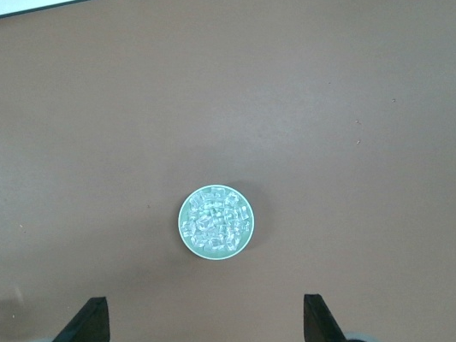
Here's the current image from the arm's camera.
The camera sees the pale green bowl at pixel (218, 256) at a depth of 23.6 inches.
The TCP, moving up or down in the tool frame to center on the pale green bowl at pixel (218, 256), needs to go 5.0 inches down.
